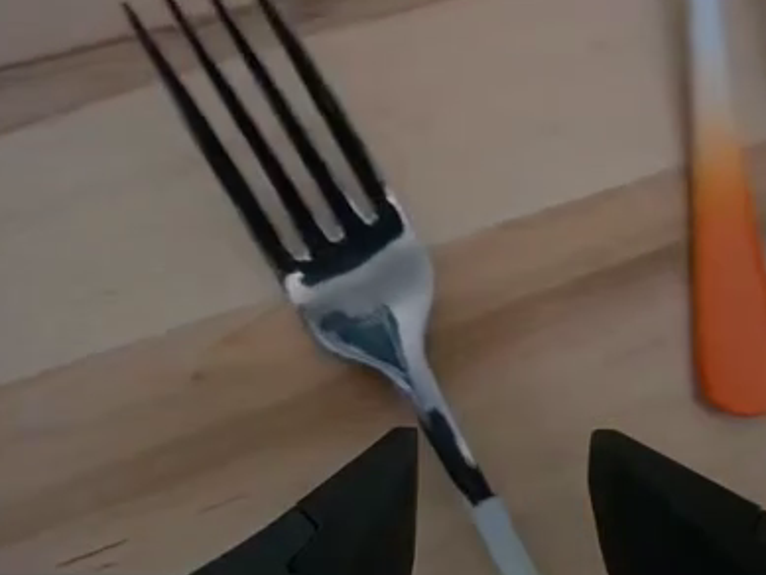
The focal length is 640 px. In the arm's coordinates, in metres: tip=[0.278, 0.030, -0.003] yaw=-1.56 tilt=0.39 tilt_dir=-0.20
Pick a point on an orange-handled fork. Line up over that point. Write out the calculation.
Orange-handled fork: pixel (390, 345)
Going straight down, the gripper lands at: (501, 453)
Offset right in the image ≈ -0.021 m
Offset up in the image ≈ 0.020 m
Image right, in the arm's axes = (cos(yaw), sin(yaw)) = (cos(-1.56), sin(-1.56)) = (0.011, -1.000)
Image up, in the arm's axes = (-sin(yaw), cos(yaw)) = (1.000, 0.011)
Move = offset right * image right + offset up * image up = -0.021 * (0.011, -1.000) + 0.020 * (1.000, 0.011) = (0.020, 0.021) m
New position = tip + move = (0.278, 0.030) + (0.020, 0.021) = (0.298, 0.051) m
Length of the move = sqrt(0.020^2 + 0.021^2) = 0.029 m
Lined up to begin with (within 0.02 m)? 0.029 >= 0.02, so no
